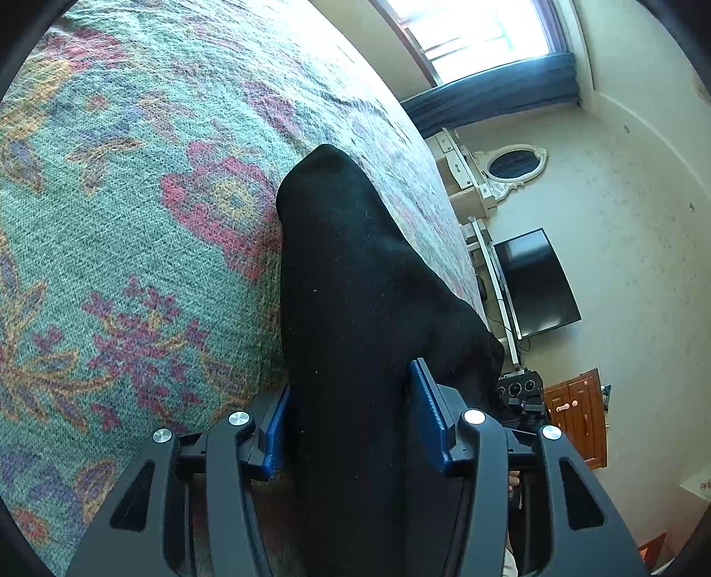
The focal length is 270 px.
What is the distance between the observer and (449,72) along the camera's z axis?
92.38 inches

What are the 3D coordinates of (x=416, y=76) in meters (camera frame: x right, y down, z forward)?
(0.712, -2.593, 2.366)

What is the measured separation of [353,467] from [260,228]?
126 millimetres

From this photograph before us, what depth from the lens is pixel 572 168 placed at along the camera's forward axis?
2.046 m

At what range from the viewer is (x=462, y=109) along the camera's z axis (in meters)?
2.563

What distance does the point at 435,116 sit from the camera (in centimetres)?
266.9

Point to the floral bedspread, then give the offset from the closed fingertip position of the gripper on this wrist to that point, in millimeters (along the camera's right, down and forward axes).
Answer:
(133, 221), offset (-83, -63, -57)

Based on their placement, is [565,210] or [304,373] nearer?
[304,373]

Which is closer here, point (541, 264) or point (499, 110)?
point (541, 264)

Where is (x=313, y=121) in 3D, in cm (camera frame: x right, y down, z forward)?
(-4.2, -17.2, 22.5)

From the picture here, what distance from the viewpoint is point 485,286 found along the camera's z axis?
207.0 cm

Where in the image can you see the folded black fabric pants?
(355,289)

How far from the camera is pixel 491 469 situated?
56 millimetres

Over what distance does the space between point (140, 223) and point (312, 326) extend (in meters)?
0.085

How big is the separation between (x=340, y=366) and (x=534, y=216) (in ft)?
9.351

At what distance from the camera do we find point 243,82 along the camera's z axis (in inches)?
5.75

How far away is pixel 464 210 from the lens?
2.374m

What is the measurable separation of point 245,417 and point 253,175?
0.126 metres

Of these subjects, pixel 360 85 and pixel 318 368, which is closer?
pixel 318 368
